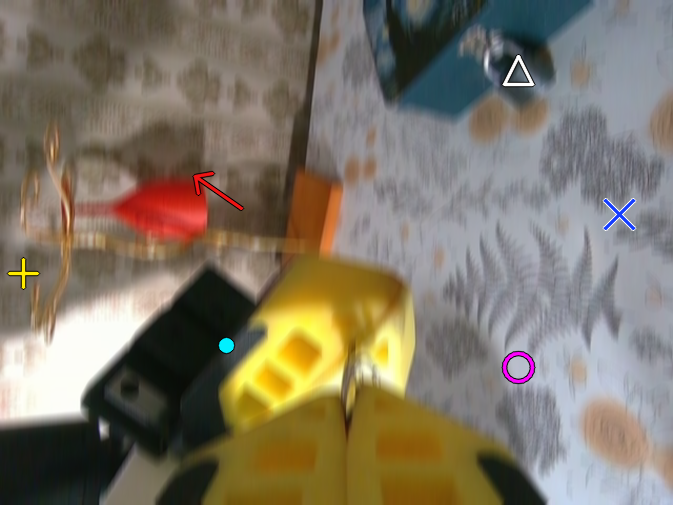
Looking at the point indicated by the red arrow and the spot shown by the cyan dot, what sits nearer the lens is the spot shown by the cyan dot.
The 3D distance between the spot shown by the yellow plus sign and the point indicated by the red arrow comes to 10.8 inches.
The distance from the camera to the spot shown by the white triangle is 11.5 inches.
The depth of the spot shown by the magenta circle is 12.5 inches.
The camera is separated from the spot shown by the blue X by 10.2 inches.
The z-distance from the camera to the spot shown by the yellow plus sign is 22.5 inches.
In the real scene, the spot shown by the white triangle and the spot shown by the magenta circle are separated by 8.7 inches, point to point.
